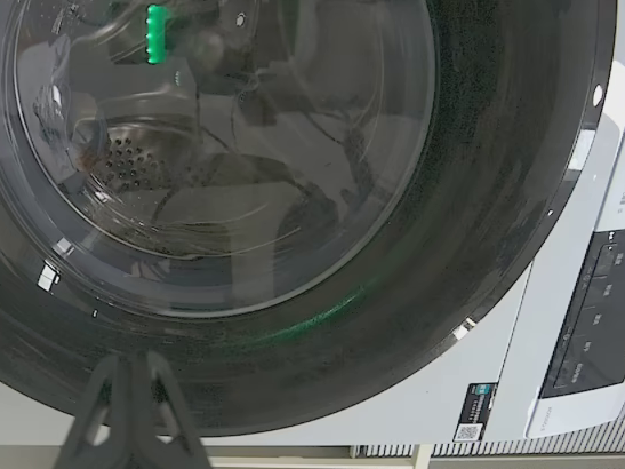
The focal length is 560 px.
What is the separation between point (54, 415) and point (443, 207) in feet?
1.13

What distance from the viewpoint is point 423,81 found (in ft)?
1.24

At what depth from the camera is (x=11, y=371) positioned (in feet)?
1.19

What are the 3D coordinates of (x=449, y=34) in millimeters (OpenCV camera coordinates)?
(75, -114, 360)

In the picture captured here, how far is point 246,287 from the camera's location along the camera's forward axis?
1.392 feet

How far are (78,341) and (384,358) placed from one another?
216 millimetres

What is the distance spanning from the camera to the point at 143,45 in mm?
366

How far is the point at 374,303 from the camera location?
15.92 inches

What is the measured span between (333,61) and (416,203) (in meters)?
0.11

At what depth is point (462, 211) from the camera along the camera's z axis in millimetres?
384

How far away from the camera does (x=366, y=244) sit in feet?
1.35

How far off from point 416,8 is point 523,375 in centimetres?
28.1

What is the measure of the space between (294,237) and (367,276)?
0.190 ft

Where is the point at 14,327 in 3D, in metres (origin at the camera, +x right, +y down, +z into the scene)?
(-0.210, 0.067, 0.360)

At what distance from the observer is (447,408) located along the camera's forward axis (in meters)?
0.48

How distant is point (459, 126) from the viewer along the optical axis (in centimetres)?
37.7

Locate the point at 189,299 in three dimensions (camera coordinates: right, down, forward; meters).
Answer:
(-0.090, 0.049, 0.412)
